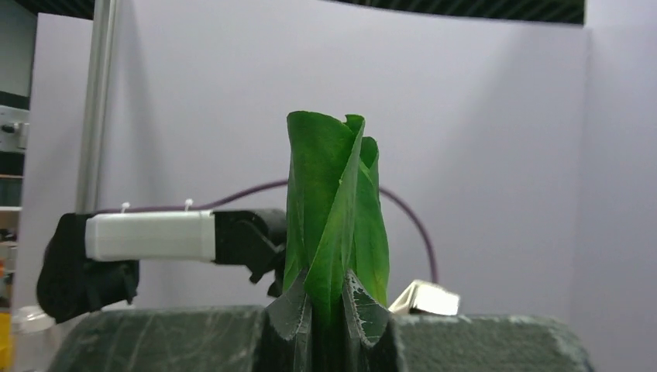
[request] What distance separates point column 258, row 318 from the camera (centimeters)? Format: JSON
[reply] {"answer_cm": 4}
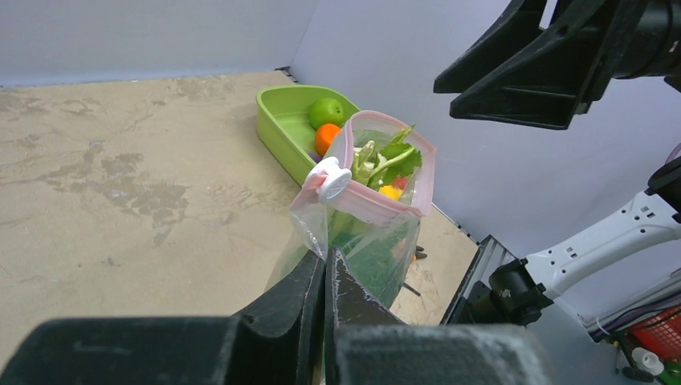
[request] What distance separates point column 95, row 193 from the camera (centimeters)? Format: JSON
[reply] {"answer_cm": 45}
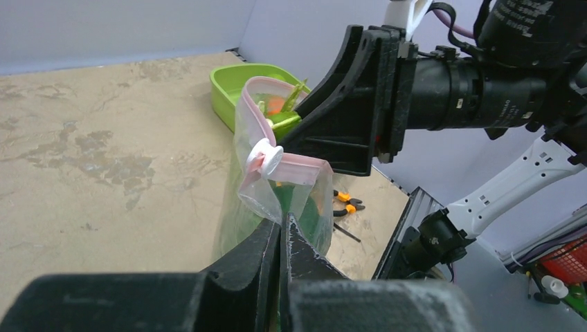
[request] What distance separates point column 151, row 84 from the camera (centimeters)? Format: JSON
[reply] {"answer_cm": 66}
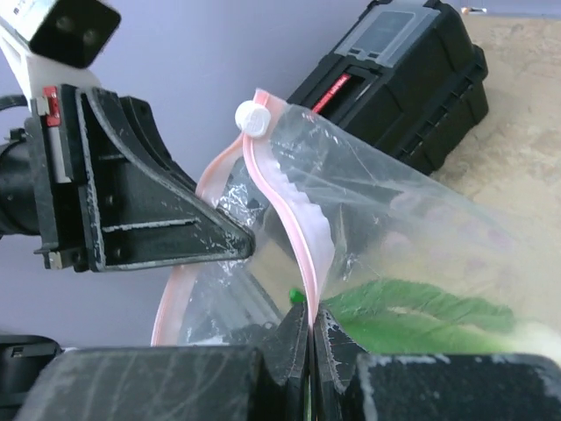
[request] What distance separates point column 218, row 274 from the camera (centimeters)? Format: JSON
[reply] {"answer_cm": 23}
